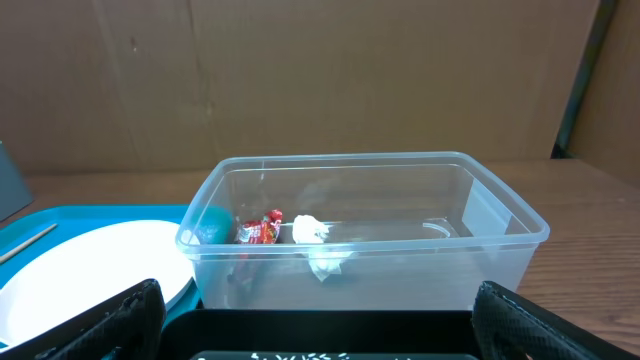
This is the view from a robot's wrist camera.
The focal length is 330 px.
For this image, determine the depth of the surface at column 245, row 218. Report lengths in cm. 43.7 centimeters
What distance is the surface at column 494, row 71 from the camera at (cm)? 56.3 centimeters
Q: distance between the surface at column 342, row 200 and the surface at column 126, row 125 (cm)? 42.7 centimeters
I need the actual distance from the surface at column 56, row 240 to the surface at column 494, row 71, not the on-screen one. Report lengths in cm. 72.1 centimeters
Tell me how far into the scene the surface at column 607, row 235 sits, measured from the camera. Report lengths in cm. 40.9 centimeters
